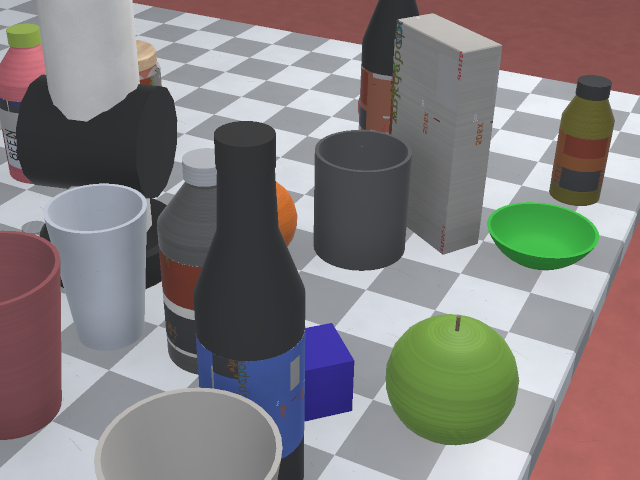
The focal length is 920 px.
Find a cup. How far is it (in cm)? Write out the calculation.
Location: (102, 261)
Opposite edges: (95, 184), (95, 348)
Apparent size = 348 - 184 = 164 px
Physical size ~ 11.9 cm
Depth = focal length * physical size / apparent size = 920 * 11.9 / 164 = 66.8 cm
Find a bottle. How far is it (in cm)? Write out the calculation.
Location: (253, 292)
Opposite edges: (194, 300), (304, 300)
Apparent size = 304 - 194 = 110 px
Physical size ~ 5.7 cm
Depth = focal length * physical size / apparent size = 920 * 5.7 / 110 = 47.7 cm
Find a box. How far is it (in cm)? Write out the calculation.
Location: (444, 124)
Opposite edges: (435, 248), (449, 21)
Apparent size = sqrt((449 - 435)**2 + (248 - 21)**2) = 227 px
Physical size ~ 19.0 cm
Depth = focal length * physical size / apparent size = 920 * 19.0 / 227 = 77.0 cm
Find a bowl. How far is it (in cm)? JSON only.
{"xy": [542, 234], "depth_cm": 80.6}
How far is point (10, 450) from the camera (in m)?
0.579
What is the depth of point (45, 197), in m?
0.862
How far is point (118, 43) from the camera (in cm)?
65.1
